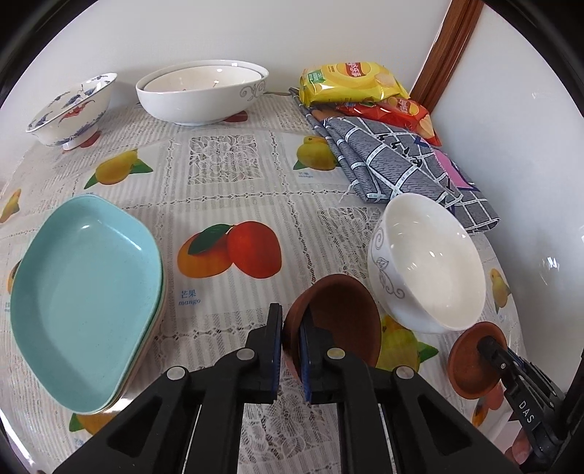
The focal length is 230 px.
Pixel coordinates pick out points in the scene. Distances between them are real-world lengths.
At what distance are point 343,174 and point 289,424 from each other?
26.2cm

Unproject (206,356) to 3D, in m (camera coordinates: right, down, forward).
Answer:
(-0.055, 0.069, 0.133)

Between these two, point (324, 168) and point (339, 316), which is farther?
point (324, 168)

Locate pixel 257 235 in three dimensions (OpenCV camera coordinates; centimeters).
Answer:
(-2.6, -1.5, 18.7)

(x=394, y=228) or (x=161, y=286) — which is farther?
(x=394, y=228)

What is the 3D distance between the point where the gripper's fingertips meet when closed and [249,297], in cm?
4.1

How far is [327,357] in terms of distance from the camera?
7.3cm

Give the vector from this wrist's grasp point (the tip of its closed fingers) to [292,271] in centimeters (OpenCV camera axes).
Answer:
(0.4, -2.1, 4.7)

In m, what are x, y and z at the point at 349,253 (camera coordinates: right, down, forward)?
(0.055, 0.000, 0.198)

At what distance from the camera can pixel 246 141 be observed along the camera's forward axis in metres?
0.243

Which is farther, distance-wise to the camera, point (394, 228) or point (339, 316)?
point (394, 228)

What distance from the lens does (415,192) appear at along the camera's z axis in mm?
185

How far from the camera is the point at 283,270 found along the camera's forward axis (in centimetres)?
17.6

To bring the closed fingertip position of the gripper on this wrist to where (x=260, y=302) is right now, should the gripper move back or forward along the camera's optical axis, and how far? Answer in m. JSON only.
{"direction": "forward", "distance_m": 0.030}

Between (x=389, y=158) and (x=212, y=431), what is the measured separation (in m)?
0.249

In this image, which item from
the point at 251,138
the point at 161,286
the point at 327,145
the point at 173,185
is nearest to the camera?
the point at 161,286

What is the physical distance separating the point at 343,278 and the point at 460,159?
0.536 meters

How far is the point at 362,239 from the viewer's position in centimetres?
21.1

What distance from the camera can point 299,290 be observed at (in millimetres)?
171

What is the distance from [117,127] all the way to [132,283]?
0.949ft

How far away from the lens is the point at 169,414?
4.4cm

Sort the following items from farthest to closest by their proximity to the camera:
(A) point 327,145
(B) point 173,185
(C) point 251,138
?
(A) point 327,145 → (C) point 251,138 → (B) point 173,185

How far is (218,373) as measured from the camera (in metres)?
0.064

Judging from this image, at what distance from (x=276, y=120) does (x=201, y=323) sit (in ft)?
0.964

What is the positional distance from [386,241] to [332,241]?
0.069 m

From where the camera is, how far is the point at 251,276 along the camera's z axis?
16.8cm

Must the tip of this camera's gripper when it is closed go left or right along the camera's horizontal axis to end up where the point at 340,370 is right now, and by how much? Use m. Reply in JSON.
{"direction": "right", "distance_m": 0.018}
